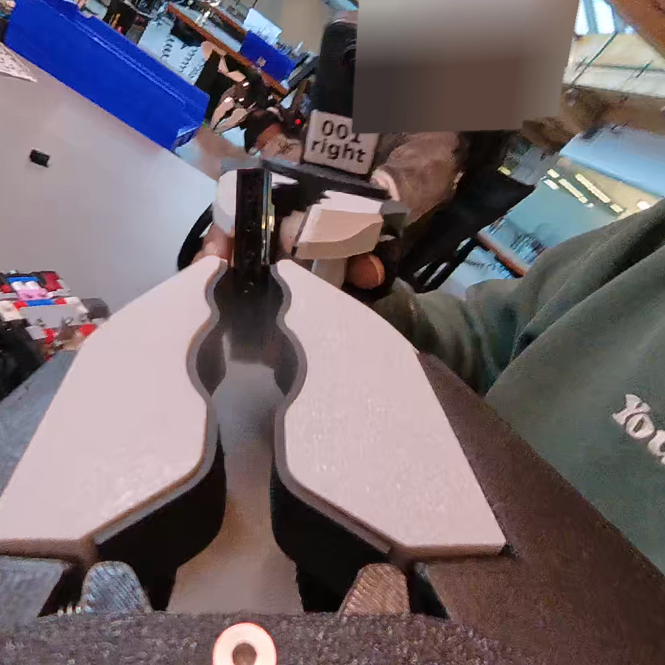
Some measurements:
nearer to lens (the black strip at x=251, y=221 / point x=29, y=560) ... point x=29, y=560
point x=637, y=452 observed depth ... 0.272 metres
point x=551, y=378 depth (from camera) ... 0.330 metres
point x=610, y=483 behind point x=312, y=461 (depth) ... 0.198 metres
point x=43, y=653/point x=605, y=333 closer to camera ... point x=43, y=653
